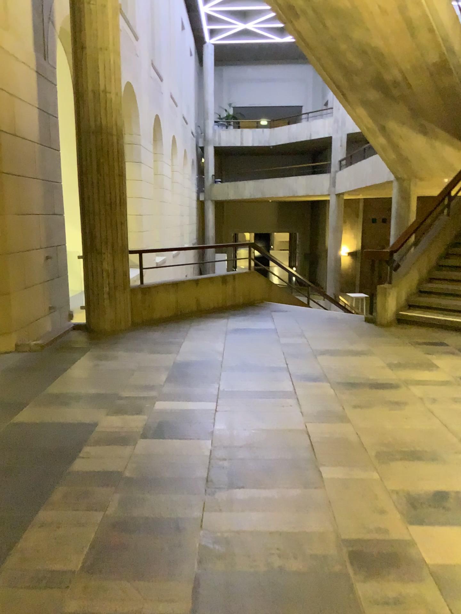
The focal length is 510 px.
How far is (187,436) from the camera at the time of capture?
3150mm

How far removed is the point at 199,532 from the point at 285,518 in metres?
0.40

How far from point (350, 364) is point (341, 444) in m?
1.63

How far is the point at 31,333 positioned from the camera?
497 cm

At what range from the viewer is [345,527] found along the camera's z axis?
2.23 meters

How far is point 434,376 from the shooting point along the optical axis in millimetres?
4293

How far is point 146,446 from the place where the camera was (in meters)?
3.01

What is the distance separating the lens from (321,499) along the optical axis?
246 cm

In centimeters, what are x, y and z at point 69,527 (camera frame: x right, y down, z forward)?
(-70, 99, 223)

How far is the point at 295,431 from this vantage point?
322 centimetres

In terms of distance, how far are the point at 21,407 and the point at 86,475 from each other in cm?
118

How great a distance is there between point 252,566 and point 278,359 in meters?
2.84

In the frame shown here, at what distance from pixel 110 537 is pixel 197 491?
0.50 m

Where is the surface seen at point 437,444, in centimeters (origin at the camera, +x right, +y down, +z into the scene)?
(124, 86, 305)

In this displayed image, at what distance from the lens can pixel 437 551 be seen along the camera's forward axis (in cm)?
209

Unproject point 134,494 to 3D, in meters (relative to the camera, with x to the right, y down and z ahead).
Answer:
(-0.47, 0.95, 2.50)

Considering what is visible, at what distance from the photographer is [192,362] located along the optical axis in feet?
15.6

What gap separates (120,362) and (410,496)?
2.97 meters
